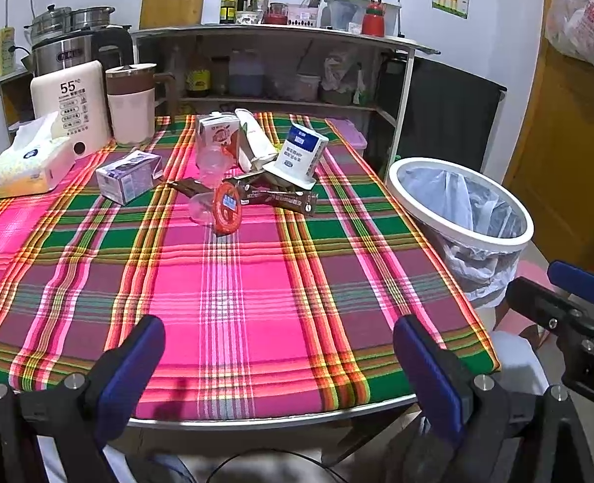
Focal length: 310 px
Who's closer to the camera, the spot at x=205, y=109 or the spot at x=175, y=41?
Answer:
the spot at x=175, y=41
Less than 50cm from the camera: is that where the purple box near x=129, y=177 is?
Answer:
yes
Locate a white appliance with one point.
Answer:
x=72, y=105
